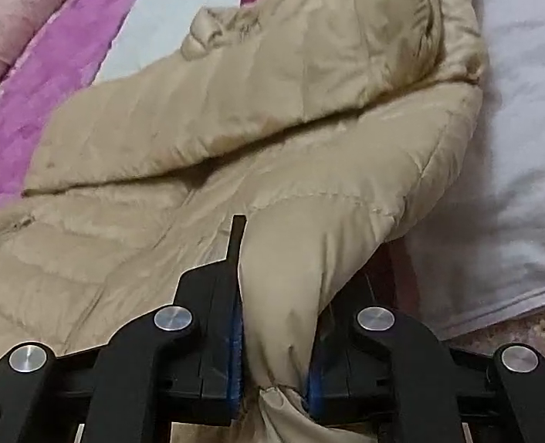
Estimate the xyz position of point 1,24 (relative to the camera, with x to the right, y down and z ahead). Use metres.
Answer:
(-0.727, -0.483, 1.014)

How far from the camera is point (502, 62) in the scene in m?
0.298

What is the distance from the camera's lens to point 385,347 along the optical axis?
0.081 metres

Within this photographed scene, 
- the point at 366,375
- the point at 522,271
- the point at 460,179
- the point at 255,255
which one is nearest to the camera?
the point at 366,375

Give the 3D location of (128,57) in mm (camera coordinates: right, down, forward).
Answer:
(-226, -248, 673)

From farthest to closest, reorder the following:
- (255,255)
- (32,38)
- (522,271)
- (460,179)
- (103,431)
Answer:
(32,38) > (460,179) > (522,271) > (255,255) > (103,431)

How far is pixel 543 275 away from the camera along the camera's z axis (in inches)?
8.83

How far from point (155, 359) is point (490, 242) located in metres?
0.218

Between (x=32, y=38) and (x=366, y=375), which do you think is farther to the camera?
(x=32, y=38)

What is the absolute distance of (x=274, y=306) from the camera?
0.320 ft

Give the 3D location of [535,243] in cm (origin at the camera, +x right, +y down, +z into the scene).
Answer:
(14.2, 1.9, 22.9)

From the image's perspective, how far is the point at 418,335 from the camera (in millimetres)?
83

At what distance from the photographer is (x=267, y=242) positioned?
0.367 feet

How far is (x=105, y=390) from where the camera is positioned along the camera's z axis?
2.70 inches

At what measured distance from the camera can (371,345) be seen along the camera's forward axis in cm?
8.4

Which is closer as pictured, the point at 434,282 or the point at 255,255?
the point at 255,255

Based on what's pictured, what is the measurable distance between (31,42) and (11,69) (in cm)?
11.4

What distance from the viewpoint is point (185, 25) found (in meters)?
0.631

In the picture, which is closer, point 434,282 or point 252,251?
point 252,251

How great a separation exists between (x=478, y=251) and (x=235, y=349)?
7.93 inches

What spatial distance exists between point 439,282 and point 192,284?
0.190 metres

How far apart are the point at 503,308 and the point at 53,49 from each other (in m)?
1.042

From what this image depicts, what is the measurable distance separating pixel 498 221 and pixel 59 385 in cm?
23.5
